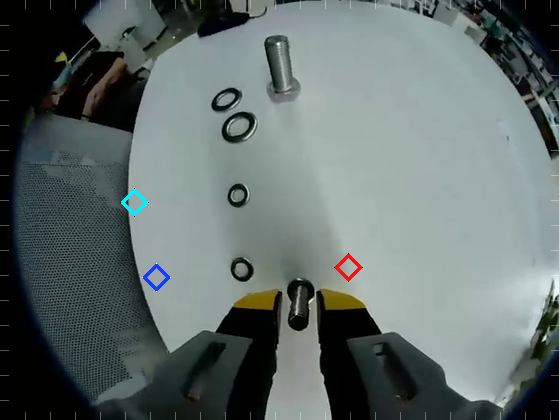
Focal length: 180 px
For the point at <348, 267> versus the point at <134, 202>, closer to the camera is the point at <348, 267>.
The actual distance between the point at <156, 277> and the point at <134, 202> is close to 3.7 inches.
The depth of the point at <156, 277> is 5.6 inches.
